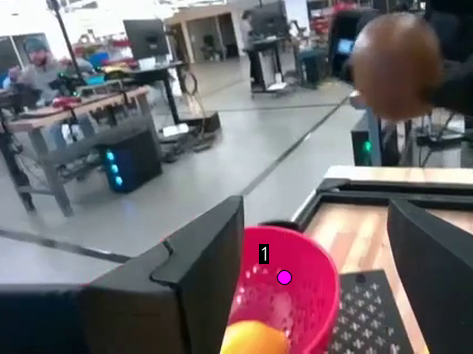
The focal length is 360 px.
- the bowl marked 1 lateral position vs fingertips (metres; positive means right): -0.012
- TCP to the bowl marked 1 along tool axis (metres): 0.138
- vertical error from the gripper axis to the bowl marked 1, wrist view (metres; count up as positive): -0.131
